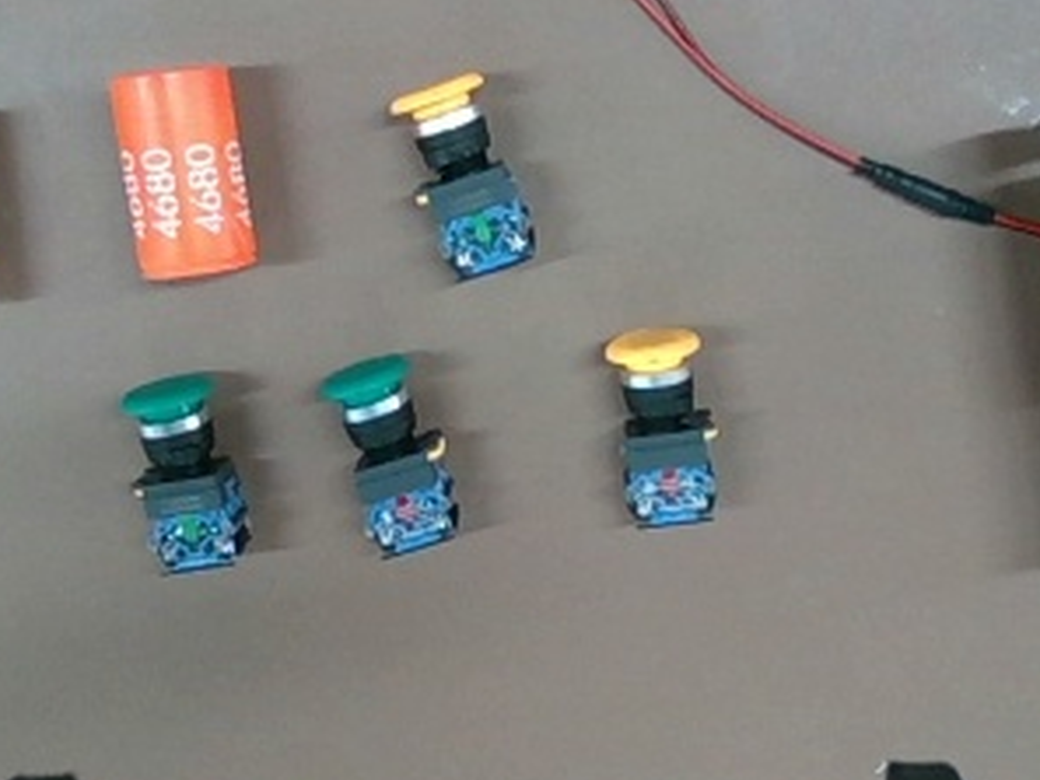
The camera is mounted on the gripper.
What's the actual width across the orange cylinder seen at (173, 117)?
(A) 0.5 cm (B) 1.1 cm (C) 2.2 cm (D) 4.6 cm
(D) 4.6 cm
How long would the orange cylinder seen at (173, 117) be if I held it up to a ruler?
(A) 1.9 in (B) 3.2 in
(B) 3.2 in
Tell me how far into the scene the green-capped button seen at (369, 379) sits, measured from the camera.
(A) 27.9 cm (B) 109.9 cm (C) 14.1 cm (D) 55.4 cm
(D) 55.4 cm
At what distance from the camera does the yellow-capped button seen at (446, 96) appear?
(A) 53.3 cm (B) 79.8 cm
(A) 53.3 cm
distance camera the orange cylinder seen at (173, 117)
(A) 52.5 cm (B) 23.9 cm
(A) 52.5 cm
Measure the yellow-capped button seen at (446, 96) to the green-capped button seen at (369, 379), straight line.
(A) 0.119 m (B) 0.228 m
(A) 0.119 m
